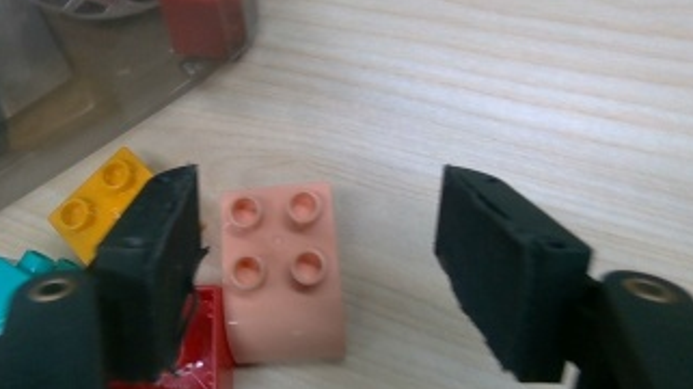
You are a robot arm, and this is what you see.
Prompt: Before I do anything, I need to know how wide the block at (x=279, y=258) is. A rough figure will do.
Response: 3 cm

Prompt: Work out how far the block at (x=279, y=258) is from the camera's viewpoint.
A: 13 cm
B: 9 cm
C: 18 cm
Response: A: 13 cm

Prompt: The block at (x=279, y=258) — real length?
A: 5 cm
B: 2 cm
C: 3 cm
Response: A: 5 cm

